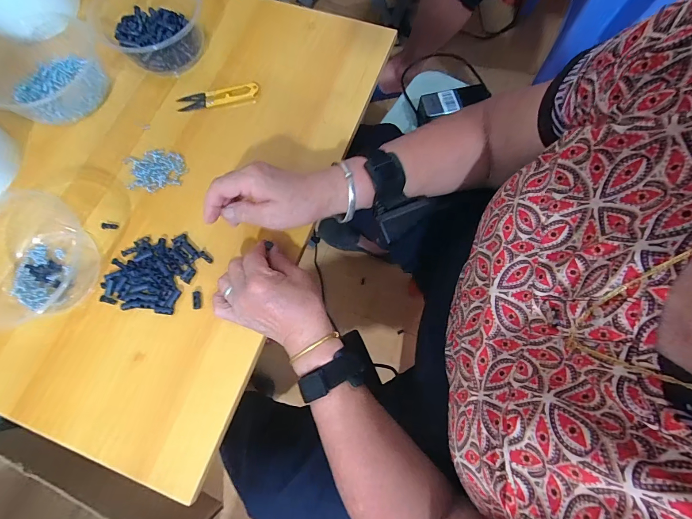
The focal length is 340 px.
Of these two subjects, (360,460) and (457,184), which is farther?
(457,184)

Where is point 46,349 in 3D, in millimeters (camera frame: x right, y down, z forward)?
(-289, 87, 324)

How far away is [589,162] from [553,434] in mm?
154

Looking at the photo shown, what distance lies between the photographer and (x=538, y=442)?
0.555 ft

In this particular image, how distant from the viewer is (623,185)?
0.614 ft

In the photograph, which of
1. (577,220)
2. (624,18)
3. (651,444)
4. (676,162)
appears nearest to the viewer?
(651,444)

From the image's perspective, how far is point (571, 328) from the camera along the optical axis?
19.5cm

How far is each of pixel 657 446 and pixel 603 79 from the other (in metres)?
0.210

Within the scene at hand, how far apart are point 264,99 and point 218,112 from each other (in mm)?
59

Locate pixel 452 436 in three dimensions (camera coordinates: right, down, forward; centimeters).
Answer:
(7.6, 12.7, 24.2)

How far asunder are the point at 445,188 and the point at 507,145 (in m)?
0.070

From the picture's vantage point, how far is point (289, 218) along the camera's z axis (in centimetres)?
30.2

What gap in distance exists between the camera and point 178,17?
0.426 m

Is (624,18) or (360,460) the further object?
(624,18)

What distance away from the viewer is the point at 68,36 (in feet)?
1.466

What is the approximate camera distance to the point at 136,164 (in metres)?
0.392

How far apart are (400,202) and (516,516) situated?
0.828ft

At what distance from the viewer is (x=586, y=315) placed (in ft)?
0.612

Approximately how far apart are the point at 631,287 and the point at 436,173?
20.1cm

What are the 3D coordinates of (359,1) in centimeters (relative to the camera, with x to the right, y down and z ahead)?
(3.9, -74.1, 96.5)

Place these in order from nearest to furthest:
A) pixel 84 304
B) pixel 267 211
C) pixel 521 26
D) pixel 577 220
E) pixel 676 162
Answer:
pixel 676 162, pixel 577 220, pixel 267 211, pixel 84 304, pixel 521 26

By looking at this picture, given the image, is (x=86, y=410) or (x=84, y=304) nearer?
(x=86, y=410)

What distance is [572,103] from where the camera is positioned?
0.234m
